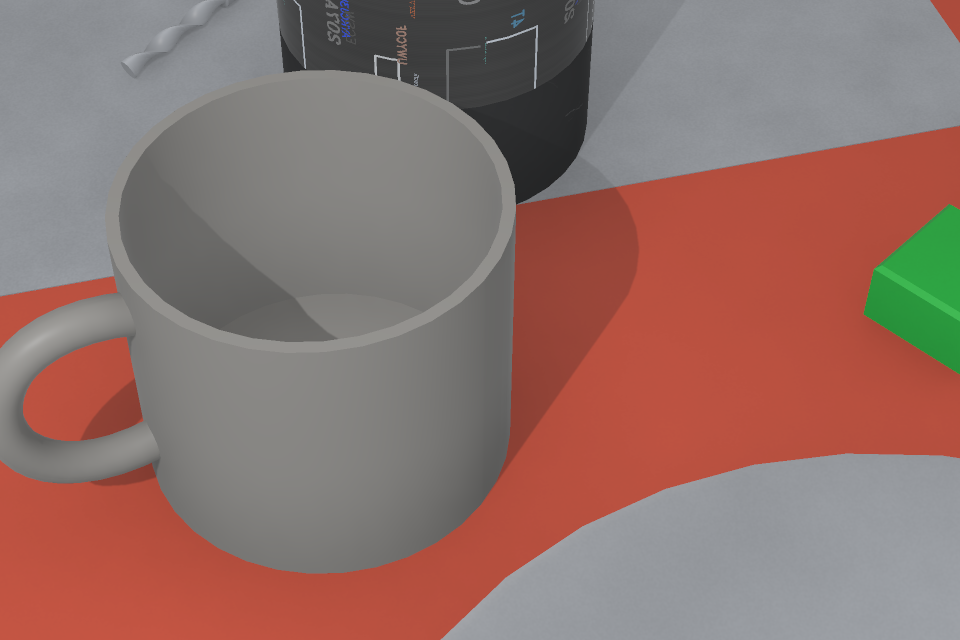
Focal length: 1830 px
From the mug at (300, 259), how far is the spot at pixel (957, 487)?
0.17 metres
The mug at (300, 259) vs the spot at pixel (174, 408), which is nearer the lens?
the spot at pixel (174, 408)
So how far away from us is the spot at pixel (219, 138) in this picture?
0.44 metres
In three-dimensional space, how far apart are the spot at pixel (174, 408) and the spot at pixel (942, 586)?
0.18 metres
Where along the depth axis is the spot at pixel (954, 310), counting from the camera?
0.46 metres
